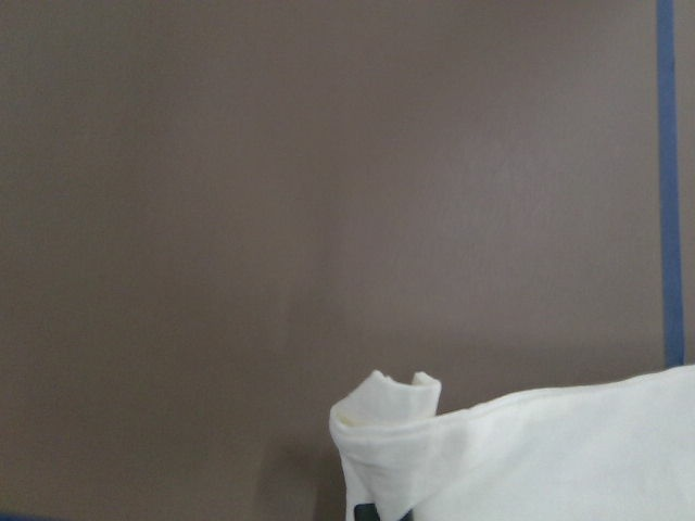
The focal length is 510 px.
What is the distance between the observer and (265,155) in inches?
8.31

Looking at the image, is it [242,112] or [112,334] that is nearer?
[112,334]

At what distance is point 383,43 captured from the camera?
23.4 centimetres

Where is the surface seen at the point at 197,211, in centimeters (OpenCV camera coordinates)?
(-6.0, -2.1, 20.1)

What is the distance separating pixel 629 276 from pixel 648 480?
0.275ft

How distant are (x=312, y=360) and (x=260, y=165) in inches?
3.26

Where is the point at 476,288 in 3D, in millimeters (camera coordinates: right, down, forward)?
(53, 10, 210)

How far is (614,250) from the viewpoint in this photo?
0.225 meters

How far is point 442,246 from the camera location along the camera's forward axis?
8.36 inches

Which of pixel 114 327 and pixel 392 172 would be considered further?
pixel 392 172

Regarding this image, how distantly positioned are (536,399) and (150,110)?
192 millimetres

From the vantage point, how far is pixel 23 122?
199 mm

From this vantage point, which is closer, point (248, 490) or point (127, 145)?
point (248, 490)

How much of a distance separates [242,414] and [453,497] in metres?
0.081

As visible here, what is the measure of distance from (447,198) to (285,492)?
134mm

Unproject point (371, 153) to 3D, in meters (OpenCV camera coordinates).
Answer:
(0.010, -0.048, 0.219)

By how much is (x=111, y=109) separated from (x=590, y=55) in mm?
226

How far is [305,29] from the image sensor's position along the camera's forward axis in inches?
9.04

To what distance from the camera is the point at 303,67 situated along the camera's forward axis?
22.5cm

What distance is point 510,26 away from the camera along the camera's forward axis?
24.8cm

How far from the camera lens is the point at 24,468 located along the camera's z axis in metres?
0.169
